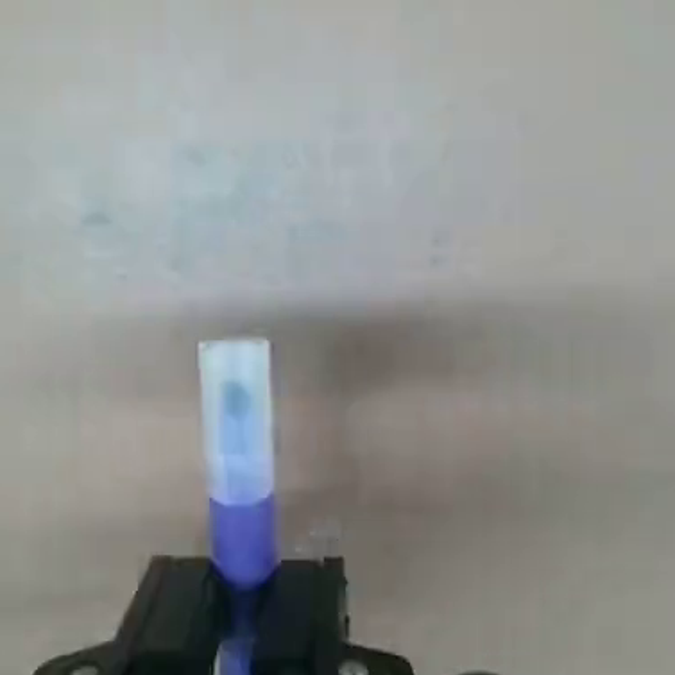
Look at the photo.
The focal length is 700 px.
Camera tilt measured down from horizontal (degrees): 83°
